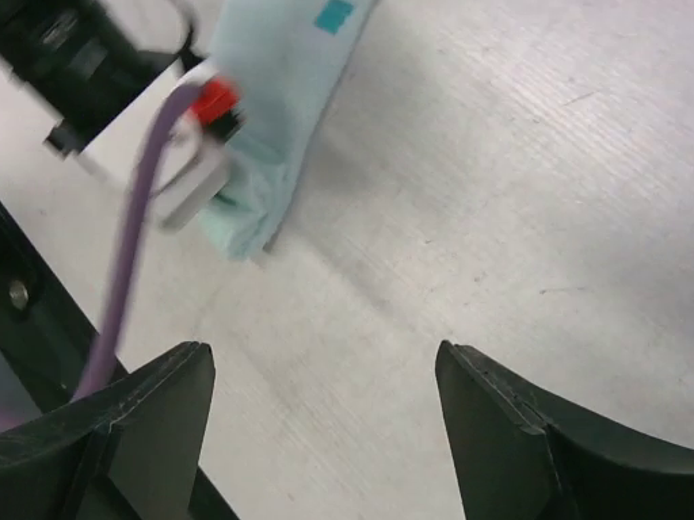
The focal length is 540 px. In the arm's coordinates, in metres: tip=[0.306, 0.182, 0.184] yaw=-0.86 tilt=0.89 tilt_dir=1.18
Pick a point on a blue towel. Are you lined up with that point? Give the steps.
Blue towel: at (293, 18)
Spot straight below the gripper: (472, 285)
Offset right in the picture ≈ -0.123 m
Offset up in the picture ≈ 0.172 m
Picture right, in the arm's axes = (cos(yaw), sin(yaw)) = (cos(-0.86), sin(-0.86)) = (0.652, -0.758)
Picture up, in the arm's axes = (-sin(yaw), cos(yaw)) = (0.758, 0.652)
Move = offset right × picture right + offset up × picture up = -0.123 × (0.652, -0.758) + 0.172 × (0.758, 0.652) = (0.050, 0.205) m
Target = tip + move = (0.306, 0.182) + (0.050, 0.205) = (0.356, 0.387) m
Distance to move = √(0.050² + 0.205²) = 0.211 m
Lined up (within 0.02 m)? 0.211 ≥ 0.02, so no
